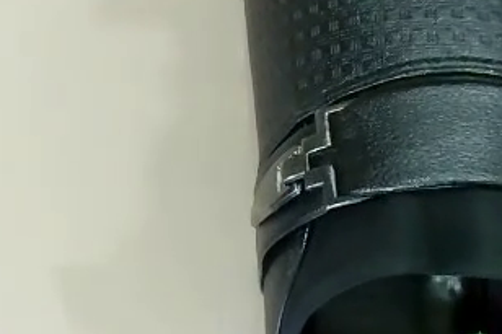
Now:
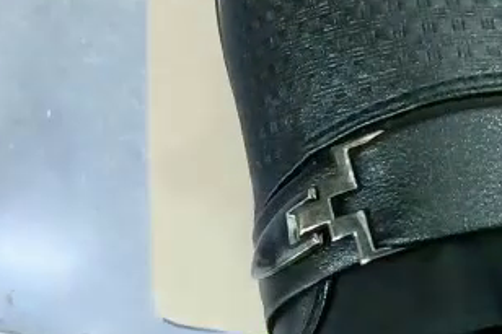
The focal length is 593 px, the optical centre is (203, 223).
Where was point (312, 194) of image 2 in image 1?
moved
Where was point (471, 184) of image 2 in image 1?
moved
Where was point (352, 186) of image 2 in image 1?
moved
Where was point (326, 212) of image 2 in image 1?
moved
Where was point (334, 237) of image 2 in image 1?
moved
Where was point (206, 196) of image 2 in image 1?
out of view
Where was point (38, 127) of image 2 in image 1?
out of view
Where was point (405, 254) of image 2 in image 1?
on the gripper
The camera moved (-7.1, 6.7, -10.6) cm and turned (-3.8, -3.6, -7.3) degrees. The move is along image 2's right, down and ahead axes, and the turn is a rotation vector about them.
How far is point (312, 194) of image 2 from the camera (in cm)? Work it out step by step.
Match in image 1: it moved, so can't triangulate
Estimated depth ≈ 11.0 cm
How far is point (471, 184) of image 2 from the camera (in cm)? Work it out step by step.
Match in image 1: it moved, so can't triangulate
Estimated depth ≈ 9.4 cm
